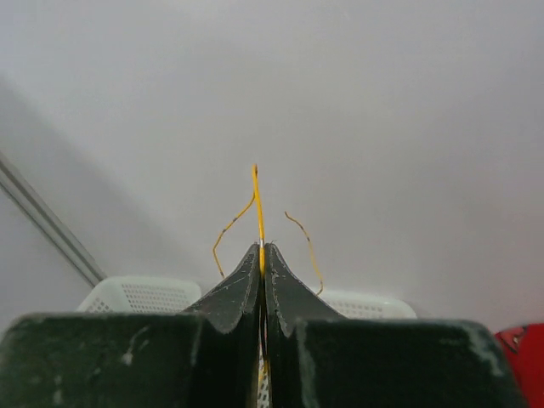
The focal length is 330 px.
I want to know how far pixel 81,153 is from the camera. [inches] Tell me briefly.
The depth of pixel 81,153 is 20.1 inches.

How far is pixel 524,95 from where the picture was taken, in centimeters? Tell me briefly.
Measured from the camera, pixel 524,95 is 28.6 centimeters away.

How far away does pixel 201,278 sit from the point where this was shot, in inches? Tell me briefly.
The camera sees pixel 201,278 at a depth of 25.4 inches.

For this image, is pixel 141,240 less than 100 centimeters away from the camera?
Yes.

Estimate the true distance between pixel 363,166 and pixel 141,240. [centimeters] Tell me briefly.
distance from pixel 363,166 to pixel 141,240 is roughly 43.7 centimeters

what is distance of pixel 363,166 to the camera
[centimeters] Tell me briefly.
Looking through the camera, pixel 363,166 is about 37.9 centimeters away.

